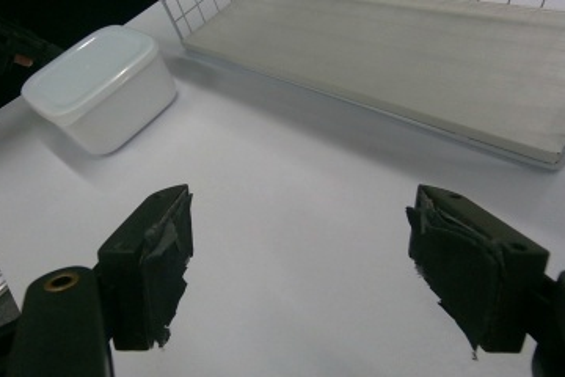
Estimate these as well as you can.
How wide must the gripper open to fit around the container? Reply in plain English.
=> 115 millimeters
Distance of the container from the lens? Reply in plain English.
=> Maybe 302 millimeters.
